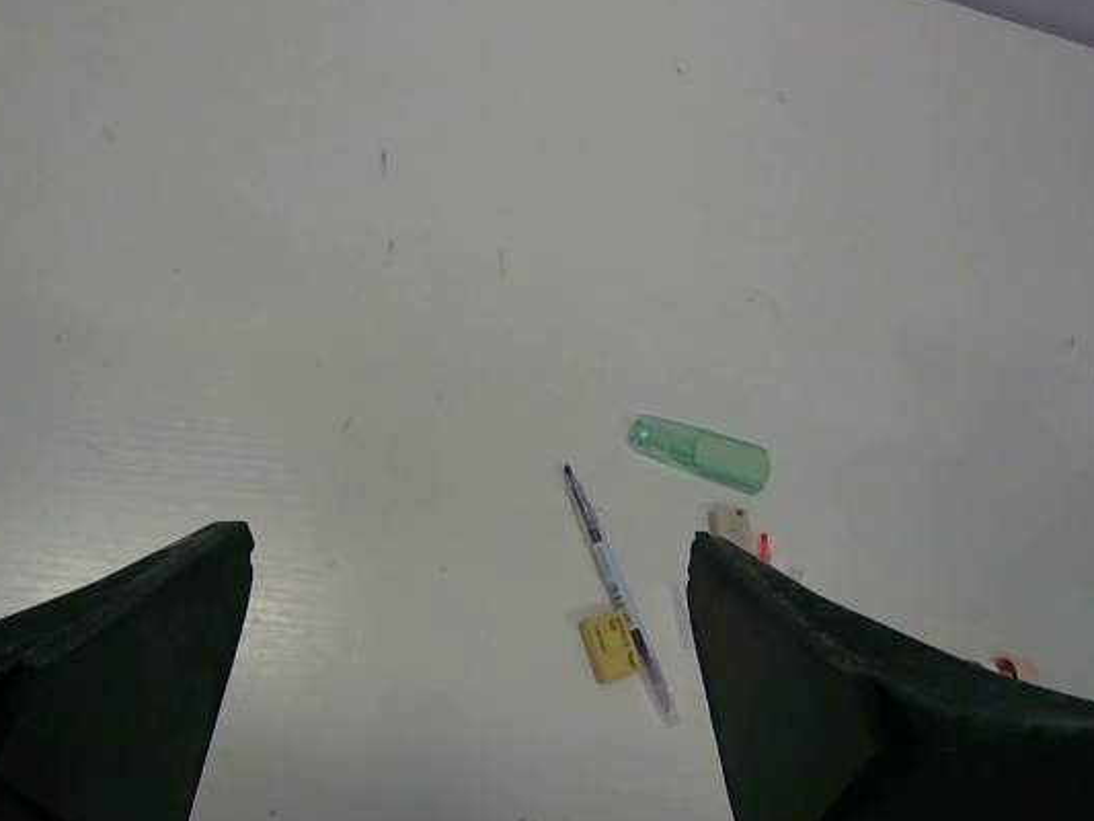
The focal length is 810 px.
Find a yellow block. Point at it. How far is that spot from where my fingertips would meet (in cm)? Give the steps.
Where the fingertips would meet: pixel (463, 547), depth ≈ 14.9 cm
Yellow block: pixel (608, 643), depth ≈ 40.4 cm
Ahead = object depth - fingertip depth = 40.4 - 14.9 = 25.5 cm
Right of the fingertips ≈ 6.2 cm
Down from the fingertips ≈ 7.7 cm
Total distance = √(ahead² + right² + down²) = √(25.5² + 6.2² + 7.7²) = 27.3 cm
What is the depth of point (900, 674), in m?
0.08
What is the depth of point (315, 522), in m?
0.39
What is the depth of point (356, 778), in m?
0.36
